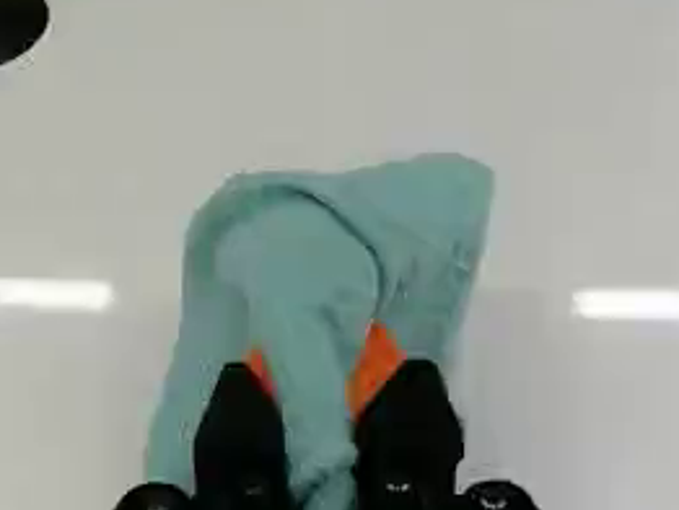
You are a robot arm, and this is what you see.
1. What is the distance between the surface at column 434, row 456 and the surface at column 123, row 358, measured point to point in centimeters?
approx. 23.1 cm
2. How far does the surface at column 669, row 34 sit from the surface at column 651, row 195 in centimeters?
approx. 13.9 cm
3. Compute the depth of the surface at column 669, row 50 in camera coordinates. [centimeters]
approx. 42.1 cm
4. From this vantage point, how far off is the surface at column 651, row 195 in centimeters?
approx. 36.8 cm
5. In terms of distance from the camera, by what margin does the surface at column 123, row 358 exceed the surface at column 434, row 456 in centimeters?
approx. 18.8 cm
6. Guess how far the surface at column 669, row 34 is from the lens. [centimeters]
approx. 42.8 cm
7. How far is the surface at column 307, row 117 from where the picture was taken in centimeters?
approx. 39.3 cm
